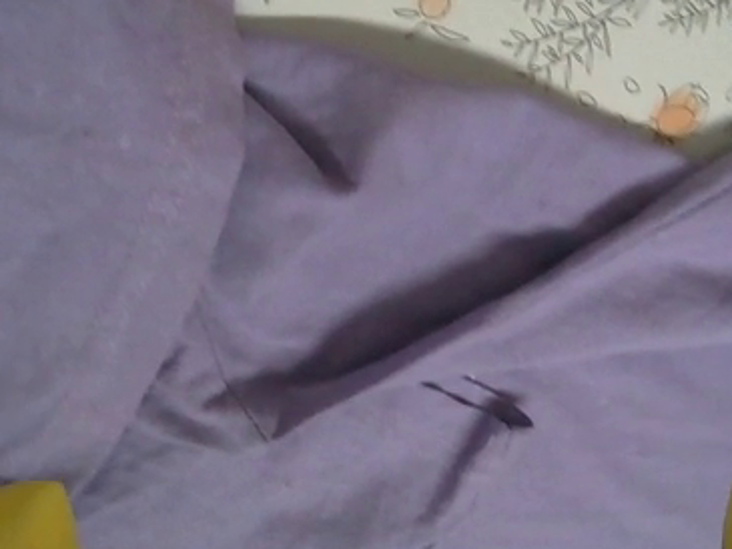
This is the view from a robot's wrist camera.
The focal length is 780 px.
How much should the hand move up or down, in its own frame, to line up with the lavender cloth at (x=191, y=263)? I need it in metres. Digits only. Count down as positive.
0.021

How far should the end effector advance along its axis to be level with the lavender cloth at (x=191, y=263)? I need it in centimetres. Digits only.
10.0

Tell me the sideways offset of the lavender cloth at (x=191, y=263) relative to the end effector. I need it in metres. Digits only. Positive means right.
-0.051

